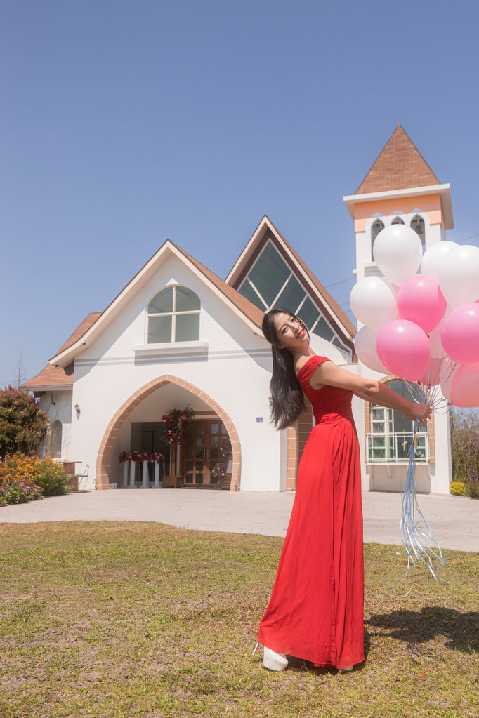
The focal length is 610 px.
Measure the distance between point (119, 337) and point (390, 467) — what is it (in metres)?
8.82

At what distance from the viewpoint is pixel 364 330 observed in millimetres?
3941

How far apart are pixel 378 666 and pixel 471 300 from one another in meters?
2.11

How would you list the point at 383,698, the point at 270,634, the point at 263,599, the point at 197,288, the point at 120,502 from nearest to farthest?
1. the point at 383,698
2. the point at 270,634
3. the point at 263,599
4. the point at 120,502
5. the point at 197,288

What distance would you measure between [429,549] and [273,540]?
2.20 m

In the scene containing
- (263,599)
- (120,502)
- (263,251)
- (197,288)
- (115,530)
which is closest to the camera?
(263,599)

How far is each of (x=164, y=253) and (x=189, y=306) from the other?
1.70m

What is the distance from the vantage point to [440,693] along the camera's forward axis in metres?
2.84

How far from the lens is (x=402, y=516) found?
146 inches

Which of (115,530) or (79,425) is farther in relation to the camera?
(79,425)

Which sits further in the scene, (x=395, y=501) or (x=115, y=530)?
(x=395, y=501)

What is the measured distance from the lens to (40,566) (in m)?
6.02

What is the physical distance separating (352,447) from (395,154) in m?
19.6

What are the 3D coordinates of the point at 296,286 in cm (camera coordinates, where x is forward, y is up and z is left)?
(2079, 247, -193)

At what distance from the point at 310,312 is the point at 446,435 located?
603 cm

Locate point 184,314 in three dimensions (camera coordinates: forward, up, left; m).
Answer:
(17.93, 1.30, 1.62)

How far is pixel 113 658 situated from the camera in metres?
3.34

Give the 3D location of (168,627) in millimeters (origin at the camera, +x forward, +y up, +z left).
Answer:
(3943, -1764, 468)

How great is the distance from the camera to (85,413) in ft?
59.4

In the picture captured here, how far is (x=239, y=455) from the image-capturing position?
53.9 ft

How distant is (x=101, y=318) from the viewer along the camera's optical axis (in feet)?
58.9

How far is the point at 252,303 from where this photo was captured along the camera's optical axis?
67.3ft

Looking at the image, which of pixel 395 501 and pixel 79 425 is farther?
pixel 79 425
